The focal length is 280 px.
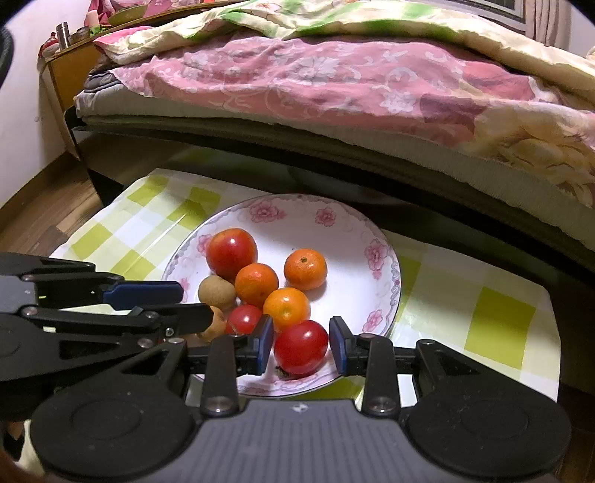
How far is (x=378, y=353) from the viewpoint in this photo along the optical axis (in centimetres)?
8.5

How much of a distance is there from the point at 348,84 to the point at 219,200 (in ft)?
0.65

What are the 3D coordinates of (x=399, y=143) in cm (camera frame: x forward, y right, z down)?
(18.7, 7.5, -8.7)

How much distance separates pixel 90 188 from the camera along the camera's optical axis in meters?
0.93

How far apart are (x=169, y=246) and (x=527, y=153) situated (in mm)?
330

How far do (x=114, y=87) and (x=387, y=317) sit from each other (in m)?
0.57

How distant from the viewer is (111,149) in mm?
482

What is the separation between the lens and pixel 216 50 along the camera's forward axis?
234 mm

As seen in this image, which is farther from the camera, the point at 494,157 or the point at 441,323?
the point at 441,323

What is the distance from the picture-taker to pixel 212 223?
0.25m

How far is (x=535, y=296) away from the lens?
6.61 inches

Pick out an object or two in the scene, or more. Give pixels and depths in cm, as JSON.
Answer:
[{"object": "shiny plastic checked tablecloth", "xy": [483, 297], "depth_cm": 18.7}]

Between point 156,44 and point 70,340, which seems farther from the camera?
point 156,44

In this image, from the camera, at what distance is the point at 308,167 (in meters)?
0.24

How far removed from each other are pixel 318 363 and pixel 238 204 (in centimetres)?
16.6

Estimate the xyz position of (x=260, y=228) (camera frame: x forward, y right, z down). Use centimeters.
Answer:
(26.0, -3.8, -2.9)

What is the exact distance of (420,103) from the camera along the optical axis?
144 mm

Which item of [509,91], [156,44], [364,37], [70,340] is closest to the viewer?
[70,340]
